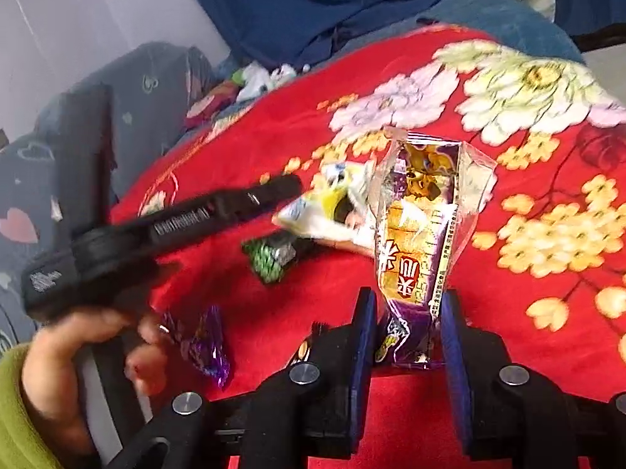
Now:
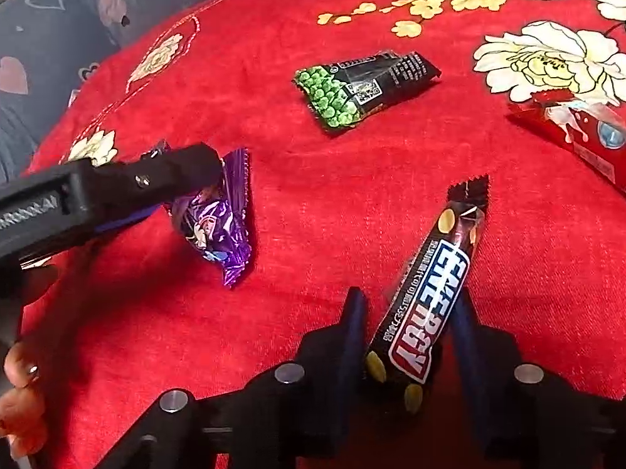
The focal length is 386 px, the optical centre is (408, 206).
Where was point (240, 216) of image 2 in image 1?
[220, 348]
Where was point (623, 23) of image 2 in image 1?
[480, 131]
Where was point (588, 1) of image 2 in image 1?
[456, 116]
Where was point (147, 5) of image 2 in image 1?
[130, 149]
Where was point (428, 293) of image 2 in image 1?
hidden
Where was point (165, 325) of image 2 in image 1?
hidden
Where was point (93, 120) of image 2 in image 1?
hidden
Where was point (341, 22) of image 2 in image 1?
hidden
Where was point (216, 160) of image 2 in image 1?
[200, 317]
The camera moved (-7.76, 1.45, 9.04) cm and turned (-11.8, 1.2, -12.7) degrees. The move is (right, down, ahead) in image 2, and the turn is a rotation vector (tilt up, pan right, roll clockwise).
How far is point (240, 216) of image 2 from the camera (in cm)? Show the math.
Match in image 1: (220, 348)
Lens distortion: too large to triangulate
Depth by eye ≈ 14.7 cm
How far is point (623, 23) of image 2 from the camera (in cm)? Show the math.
Match in image 1: (480, 131)
Lens distortion: too large to triangulate
Depth by eye ≈ 22.2 cm
